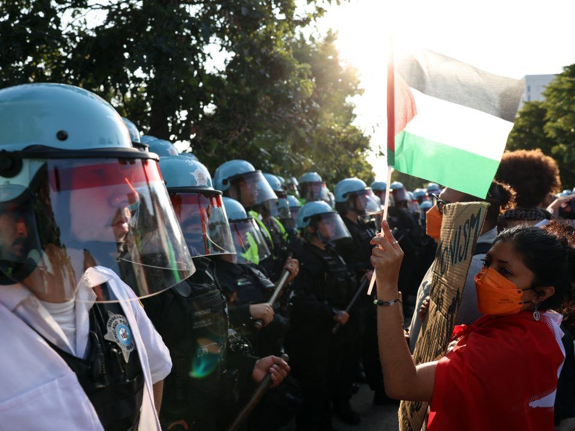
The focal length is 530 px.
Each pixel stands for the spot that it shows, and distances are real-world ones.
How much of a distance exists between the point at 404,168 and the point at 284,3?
695cm

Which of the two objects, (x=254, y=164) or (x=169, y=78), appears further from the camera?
(x=254, y=164)

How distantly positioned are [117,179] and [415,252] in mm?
8771

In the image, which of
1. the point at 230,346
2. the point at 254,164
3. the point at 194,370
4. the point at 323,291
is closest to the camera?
the point at 194,370

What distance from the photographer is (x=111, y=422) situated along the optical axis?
1.53 meters

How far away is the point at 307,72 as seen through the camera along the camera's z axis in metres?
10.8

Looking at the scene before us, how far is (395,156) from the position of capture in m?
2.27

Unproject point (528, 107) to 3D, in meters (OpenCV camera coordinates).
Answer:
(20.81, -9.33, 45.79)

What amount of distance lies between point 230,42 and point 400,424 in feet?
22.3

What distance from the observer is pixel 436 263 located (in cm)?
260

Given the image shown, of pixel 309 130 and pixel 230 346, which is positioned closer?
pixel 230 346

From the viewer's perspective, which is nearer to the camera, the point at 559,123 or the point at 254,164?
the point at 254,164

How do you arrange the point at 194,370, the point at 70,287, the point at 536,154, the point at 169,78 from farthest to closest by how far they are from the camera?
the point at 169,78 → the point at 536,154 → the point at 194,370 → the point at 70,287

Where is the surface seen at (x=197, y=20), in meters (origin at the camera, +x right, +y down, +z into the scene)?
(-1.21, -2.63, 7.13)

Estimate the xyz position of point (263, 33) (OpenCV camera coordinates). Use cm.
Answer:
(-40, -297, 865)

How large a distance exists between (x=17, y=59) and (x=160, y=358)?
6.72 metres

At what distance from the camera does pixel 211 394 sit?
272 centimetres

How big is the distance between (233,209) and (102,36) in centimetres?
455

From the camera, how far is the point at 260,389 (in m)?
2.98

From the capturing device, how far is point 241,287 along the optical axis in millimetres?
3934

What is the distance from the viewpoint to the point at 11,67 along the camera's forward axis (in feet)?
23.4

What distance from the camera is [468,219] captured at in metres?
2.12

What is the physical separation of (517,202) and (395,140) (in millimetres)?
1739
